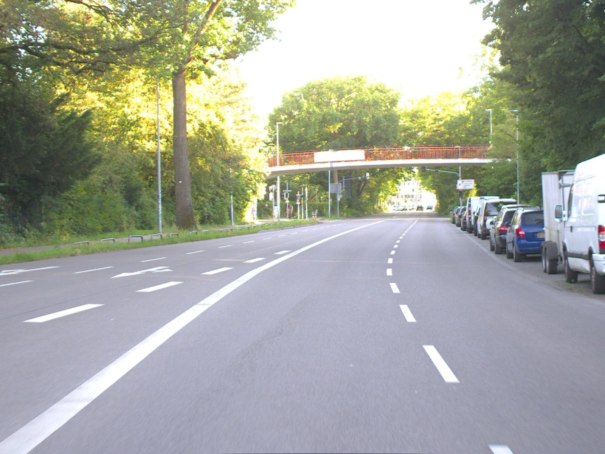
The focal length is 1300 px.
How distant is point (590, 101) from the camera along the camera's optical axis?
131ft

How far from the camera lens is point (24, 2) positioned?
39.3 meters

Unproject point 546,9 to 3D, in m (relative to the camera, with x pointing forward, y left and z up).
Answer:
(38.87, -7.34, 6.51)

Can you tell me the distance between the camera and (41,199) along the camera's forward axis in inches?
2016

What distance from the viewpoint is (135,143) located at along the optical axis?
6185cm

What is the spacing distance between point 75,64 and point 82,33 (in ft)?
13.2

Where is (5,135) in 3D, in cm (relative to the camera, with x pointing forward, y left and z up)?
(4787, 1095, 334)

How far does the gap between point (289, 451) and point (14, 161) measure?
137 feet

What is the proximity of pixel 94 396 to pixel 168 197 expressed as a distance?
6528 cm

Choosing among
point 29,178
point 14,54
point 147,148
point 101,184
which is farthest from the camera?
point 147,148

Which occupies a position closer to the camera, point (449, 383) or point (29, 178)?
point (449, 383)

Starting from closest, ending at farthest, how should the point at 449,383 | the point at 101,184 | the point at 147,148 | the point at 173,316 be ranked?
the point at 449,383 → the point at 173,316 → the point at 101,184 → the point at 147,148

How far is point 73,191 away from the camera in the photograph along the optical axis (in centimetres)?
5295

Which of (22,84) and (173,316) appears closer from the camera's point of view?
(173,316)

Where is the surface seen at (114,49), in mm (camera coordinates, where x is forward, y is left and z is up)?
(44605, 6475, 6064)

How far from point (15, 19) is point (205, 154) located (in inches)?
1590

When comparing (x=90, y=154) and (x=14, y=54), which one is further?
(x=90, y=154)

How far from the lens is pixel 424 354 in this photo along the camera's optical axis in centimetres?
1352

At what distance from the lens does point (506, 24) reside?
45819mm

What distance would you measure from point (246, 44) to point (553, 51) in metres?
31.0

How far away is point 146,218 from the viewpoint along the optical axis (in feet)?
232

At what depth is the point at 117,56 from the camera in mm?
45866

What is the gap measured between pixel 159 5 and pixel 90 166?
1036 centimetres
